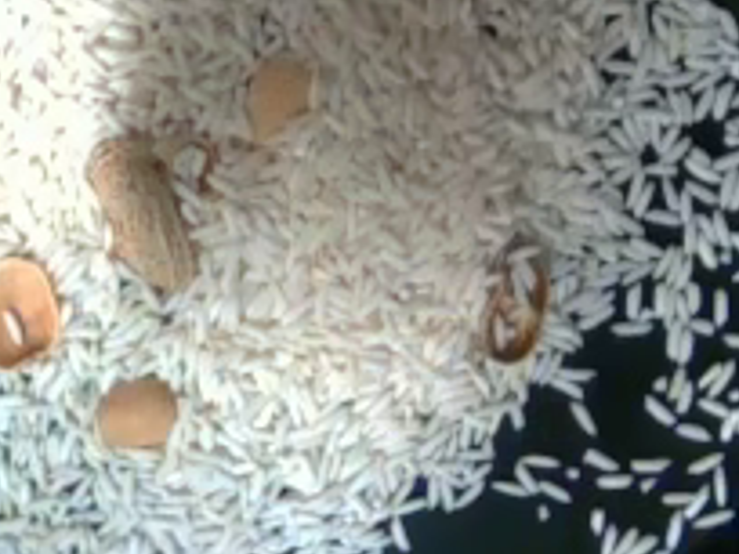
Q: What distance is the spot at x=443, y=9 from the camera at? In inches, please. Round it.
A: 8
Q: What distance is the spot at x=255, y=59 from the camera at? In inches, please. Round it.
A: 7
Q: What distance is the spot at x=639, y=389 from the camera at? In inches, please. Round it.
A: 9
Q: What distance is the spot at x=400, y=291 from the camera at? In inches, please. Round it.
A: 8
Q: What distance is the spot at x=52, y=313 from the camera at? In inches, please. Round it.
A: 8
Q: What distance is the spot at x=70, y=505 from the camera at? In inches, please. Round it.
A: 8
